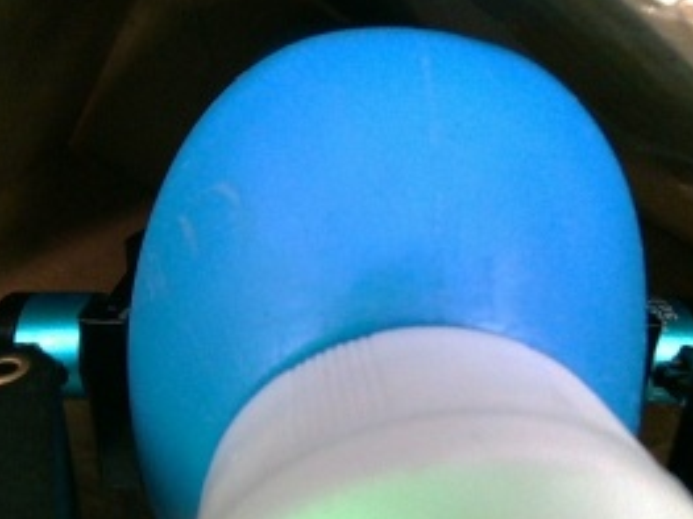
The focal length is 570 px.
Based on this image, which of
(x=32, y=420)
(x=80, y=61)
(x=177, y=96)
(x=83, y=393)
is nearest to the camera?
(x=32, y=420)

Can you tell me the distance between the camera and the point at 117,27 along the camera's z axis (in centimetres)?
17.8

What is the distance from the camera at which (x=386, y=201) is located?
75 millimetres

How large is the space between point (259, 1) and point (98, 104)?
67 mm

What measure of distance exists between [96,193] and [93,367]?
4.21 inches

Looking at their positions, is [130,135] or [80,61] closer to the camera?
[80,61]

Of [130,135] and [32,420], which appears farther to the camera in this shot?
[130,135]

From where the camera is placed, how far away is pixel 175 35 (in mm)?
190

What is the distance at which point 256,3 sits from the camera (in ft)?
0.622

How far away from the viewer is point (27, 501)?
0.061 m

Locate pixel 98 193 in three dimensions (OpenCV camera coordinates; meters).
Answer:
(-0.084, -0.022, 0.187)

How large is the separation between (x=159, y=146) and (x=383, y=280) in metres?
0.155

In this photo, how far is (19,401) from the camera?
75mm

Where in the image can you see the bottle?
[393,238]

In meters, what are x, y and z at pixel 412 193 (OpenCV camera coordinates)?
(0.008, -0.009, 0.075)

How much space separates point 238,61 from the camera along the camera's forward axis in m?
0.196

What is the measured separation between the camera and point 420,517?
50 mm

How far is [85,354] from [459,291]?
6.3 centimetres
